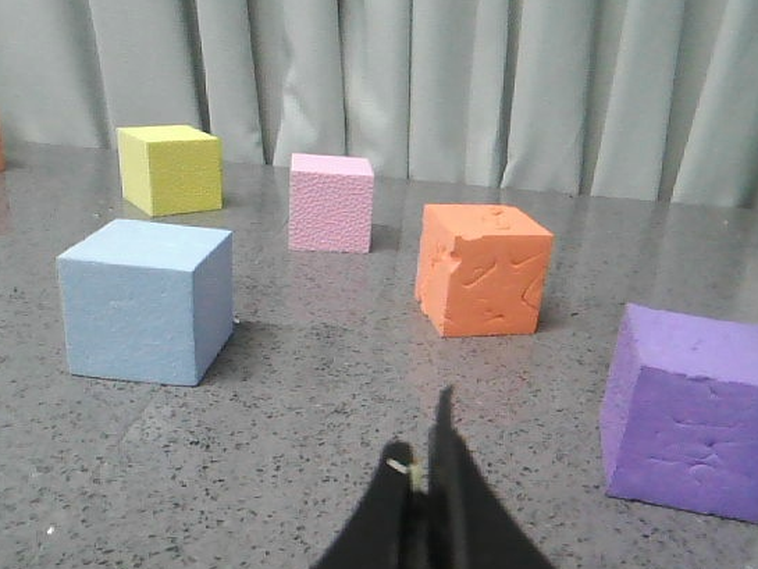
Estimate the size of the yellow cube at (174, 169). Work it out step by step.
Real size ≈ 8.4 cm
Opposite edges: (120, 172), (220, 168)
Size in the image = √((220 − 120)² + (172 − 168)²) = 100 px
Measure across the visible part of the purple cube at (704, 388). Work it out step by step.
Real size ≈ 8.0 cm
Opposite edges: (682, 507), (718, 320)
Size in the image = √((718 − 682)² + (507 − 320)²) = 190 px
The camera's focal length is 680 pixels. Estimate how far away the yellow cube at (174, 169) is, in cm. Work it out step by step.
Distance = focal length × real size / size in the image = 680 × 8.4 / 100 = 57.1 cm
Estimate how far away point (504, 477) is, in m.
0.28
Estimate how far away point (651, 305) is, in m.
0.47
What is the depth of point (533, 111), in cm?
72.1
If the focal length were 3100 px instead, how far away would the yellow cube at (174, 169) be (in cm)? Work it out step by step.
Distance = focal length × real size / size in the image = 3100 × 8.4 / 100 = 260.4 cm
